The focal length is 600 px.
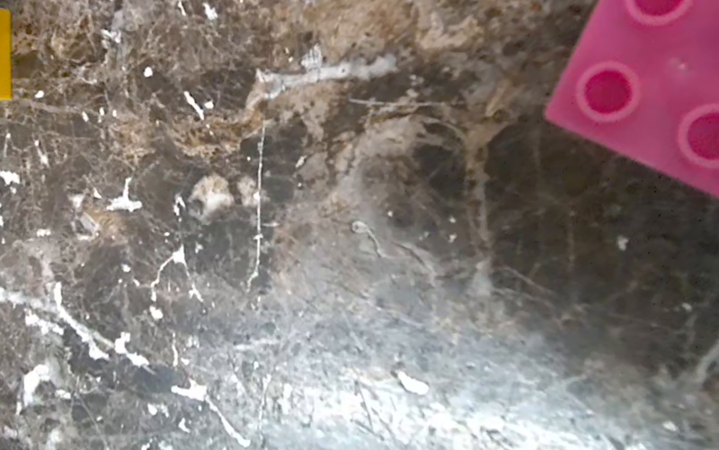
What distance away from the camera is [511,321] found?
161 millimetres

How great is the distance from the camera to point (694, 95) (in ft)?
0.353

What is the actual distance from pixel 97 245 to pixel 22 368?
6.2 cm

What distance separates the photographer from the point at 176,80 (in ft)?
0.603

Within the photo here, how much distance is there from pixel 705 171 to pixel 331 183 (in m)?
0.090

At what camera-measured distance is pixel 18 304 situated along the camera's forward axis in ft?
0.719

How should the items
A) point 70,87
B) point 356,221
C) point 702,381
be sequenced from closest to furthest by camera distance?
point 702,381
point 356,221
point 70,87

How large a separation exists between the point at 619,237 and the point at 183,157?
0.399ft

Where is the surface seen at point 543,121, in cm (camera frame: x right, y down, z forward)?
(4.2, -2.4, 15.2)

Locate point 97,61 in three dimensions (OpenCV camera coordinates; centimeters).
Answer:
(-9.1, -5.2, 19.3)

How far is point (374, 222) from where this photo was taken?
0.169 metres

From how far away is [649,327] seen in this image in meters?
0.152

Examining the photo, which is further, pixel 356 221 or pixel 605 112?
pixel 356 221

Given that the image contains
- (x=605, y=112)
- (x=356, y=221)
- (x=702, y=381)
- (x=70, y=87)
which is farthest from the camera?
(x=70, y=87)

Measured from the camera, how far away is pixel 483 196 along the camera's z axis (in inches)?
6.26

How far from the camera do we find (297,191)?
0.175 m

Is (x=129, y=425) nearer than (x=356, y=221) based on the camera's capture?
No

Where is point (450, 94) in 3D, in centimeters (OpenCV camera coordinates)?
(2.2, -3.2, 15.8)

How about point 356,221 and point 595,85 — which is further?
point 356,221

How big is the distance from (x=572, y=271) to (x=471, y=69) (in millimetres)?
51

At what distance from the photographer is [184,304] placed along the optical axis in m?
0.193

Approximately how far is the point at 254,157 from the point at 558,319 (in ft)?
0.293

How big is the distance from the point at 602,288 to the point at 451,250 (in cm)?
3.4
